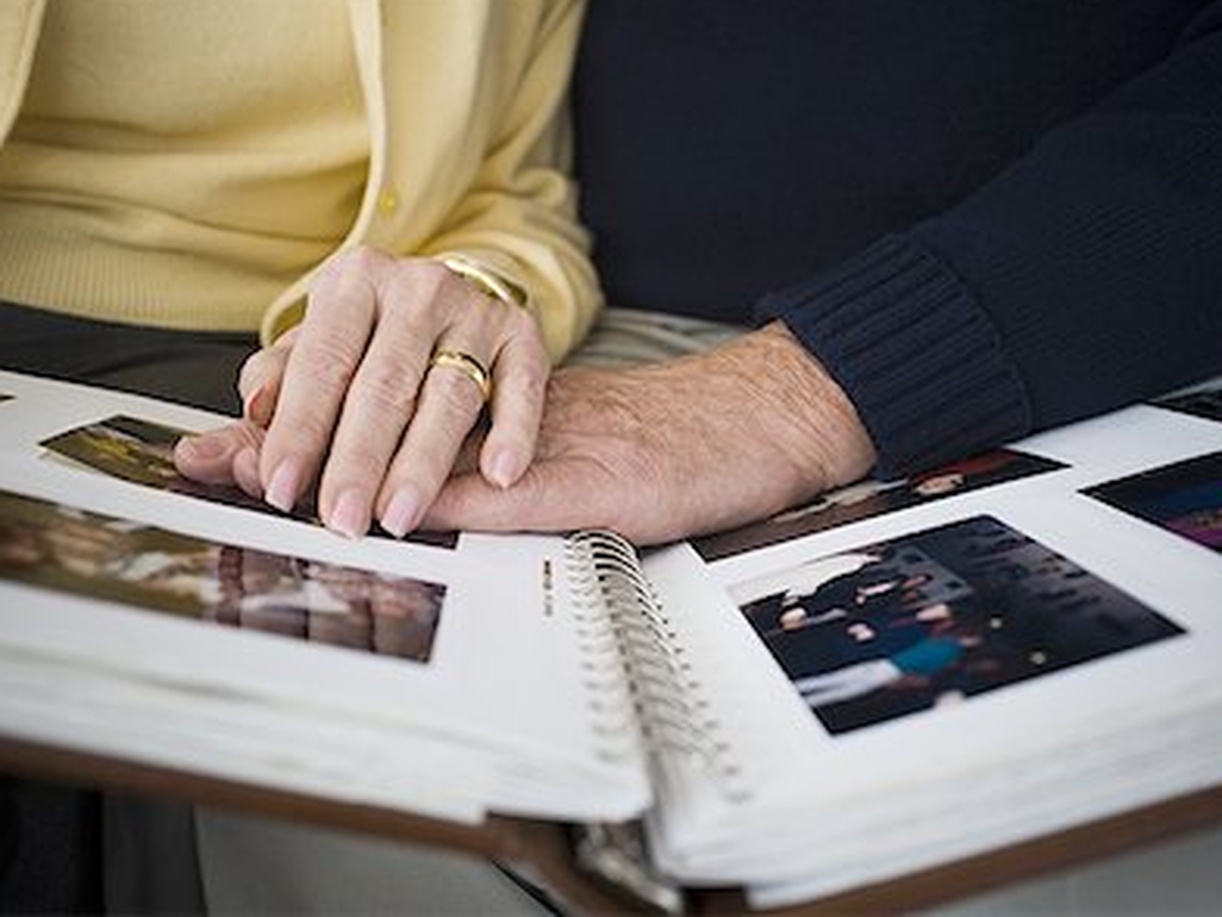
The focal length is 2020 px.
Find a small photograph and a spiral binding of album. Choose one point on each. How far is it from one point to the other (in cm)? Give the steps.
Small photograph: pixel (936, 622), depth ≈ 62.5 cm
Spiral binding of album: pixel (643, 662), depth ≈ 63.2 cm
Gap across the image ≈ 9.2 cm
Depth gap = 63.2 − 62.5 = 0.7 cm
Straight-line distance = √(gap across the image² + depth gap²) = √(9.2² + 0.7²) = 9.2 cm
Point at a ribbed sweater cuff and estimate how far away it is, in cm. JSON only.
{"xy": [908, 357], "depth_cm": 74.4}
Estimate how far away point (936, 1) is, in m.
0.90
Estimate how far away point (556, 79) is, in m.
0.96
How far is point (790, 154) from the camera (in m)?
0.93
